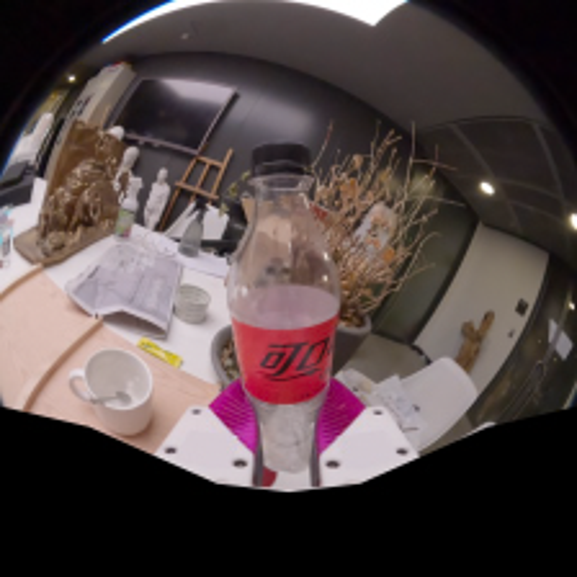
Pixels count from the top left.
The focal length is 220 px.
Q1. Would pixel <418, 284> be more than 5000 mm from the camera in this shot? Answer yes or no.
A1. no

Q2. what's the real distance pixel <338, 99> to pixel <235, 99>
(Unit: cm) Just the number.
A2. 115.8

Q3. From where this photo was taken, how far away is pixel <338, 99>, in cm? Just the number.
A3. 182.6

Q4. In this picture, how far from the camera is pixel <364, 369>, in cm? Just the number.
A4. 215.5

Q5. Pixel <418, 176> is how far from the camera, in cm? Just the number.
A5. 228.7

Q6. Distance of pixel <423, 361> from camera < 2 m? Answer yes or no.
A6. no

